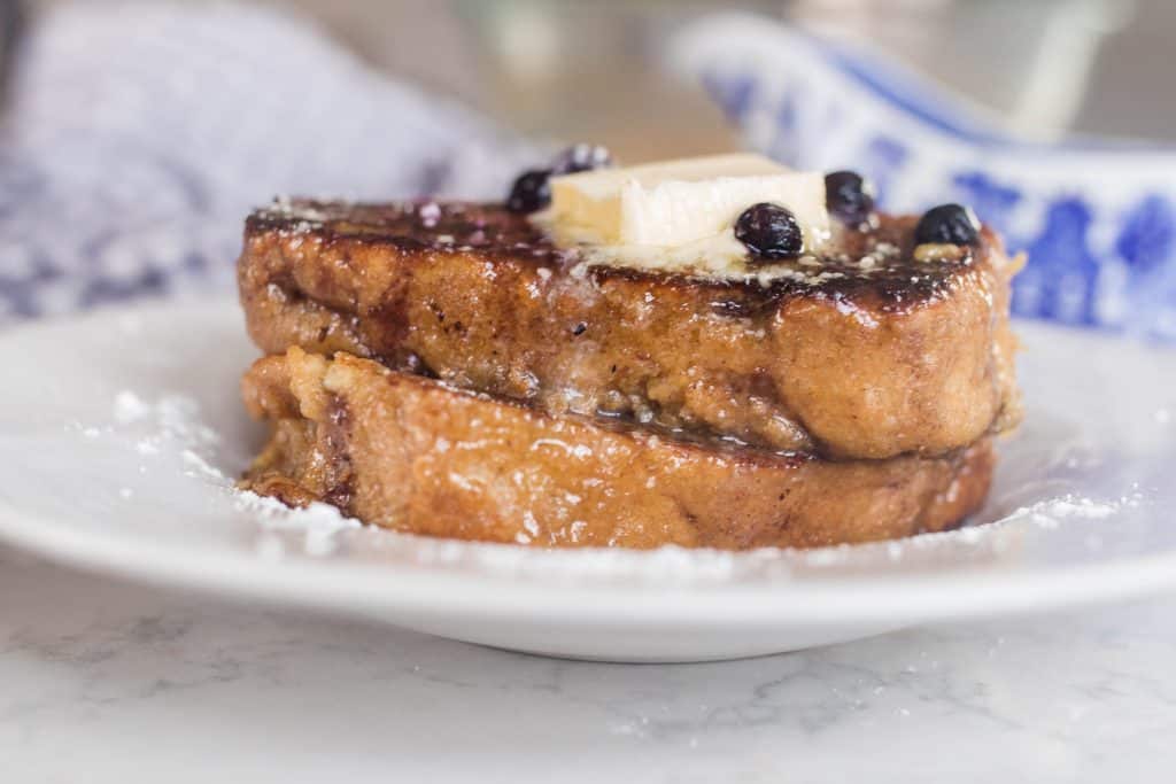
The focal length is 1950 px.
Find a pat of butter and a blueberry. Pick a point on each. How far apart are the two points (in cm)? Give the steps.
Pat of butter: at (682, 201), depth ≈ 29.4 cm
Blueberry: at (948, 226), depth ≈ 31.0 cm
Gap in the image plane ≈ 4.3 cm
Depth gap = 31.0 - 29.4 = 1.6 cm
Distance = √(gap in the image plane² + depth gap²) = √(4.3² + 1.6²) = 4.6 cm
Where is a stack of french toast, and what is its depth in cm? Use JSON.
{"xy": [633, 356], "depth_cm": 28.7}
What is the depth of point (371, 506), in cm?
28.0
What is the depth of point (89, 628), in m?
0.278
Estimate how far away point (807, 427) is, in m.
0.283
